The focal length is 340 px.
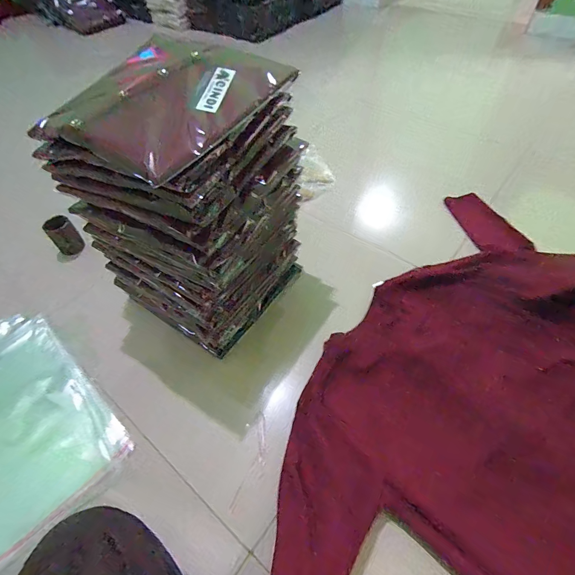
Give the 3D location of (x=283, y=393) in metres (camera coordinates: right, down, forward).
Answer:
(-0.007, 0.179, 0.567)

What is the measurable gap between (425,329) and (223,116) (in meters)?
0.490

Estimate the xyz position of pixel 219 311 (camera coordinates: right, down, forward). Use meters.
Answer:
(-0.113, 0.040, 0.555)

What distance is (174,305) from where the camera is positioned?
23.28 inches

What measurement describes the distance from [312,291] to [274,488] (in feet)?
1.204

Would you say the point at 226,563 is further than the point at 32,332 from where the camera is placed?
No

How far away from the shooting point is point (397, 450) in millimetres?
488

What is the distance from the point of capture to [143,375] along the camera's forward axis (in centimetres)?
63.7

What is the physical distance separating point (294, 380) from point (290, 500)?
177mm

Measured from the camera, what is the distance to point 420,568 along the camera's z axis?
44.3 centimetres

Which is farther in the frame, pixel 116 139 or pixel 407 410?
pixel 407 410

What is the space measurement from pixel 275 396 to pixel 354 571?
0.820 ft

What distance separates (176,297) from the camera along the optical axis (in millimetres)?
577

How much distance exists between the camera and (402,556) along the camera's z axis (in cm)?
44.6

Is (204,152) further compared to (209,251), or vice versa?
(209,251)

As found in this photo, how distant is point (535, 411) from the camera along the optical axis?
536mm

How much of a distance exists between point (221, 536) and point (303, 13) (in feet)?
7.797

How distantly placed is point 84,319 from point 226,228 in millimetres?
466

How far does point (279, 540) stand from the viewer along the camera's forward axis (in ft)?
1.382

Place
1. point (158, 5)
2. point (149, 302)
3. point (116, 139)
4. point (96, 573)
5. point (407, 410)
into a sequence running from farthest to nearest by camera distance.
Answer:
point (158, 5) > point (149, 302) > point (407, 410) > point (116, 139) > point (96, 573)

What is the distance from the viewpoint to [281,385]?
576 mm

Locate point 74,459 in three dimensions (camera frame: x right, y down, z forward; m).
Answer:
(-0.360, 0.291, 0.568)

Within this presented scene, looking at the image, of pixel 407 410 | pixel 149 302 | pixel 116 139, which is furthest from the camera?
pixel 149 302
